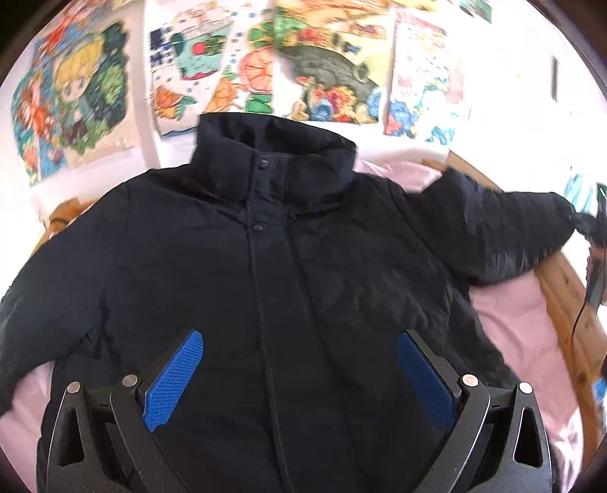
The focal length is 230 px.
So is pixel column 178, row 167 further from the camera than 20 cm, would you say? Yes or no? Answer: yes
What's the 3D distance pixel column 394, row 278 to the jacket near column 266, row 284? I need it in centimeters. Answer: 16.0 cm or so.
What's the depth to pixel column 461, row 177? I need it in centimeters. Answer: 31.6 cm or so.
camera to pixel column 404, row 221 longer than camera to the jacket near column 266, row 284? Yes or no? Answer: yes
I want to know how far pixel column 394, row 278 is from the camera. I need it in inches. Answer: Somewhere near 11.0 in.
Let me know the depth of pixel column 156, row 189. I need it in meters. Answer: 0.288 m.
